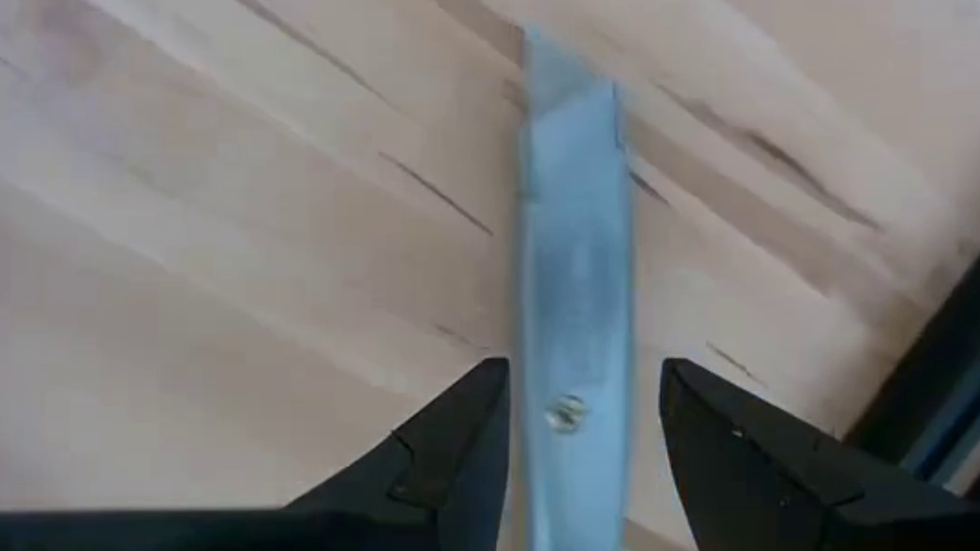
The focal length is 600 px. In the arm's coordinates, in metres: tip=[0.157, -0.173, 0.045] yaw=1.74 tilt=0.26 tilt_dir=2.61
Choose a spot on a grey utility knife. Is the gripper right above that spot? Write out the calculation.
Grey utility knife: pixel (569, 302)
Spot straight below the gripper: (550, 331)
Offset right in the picture ≈ 0.005 m
Offset up in the picture ≈ 0.007 m
Picture right, in the arm's axes = (cos(yaw), sin(yaw)) = (cos(1.74), sin(1.74)) = (-0.168, 0.986)
Picture up, in the arm's axes = (-sin(yaw), cos(yaw)) = (-0.986, -0.168)
Move = offset right × picture right + offset up × picture up = 0.005 × (-0.168, 0.986) + 0.007 × (-0.986, -0.168) = (-0.008, 0.004) m
New position = tip + move = (0.157, -0.173) + (-0.008, 0.004) = (0.149, -0.169) m
Length of the move = √((-0.008)² + 0.004²) = 0.009 m
Lined up (within 0.02 m)? 0.009 < 0.02, so yes
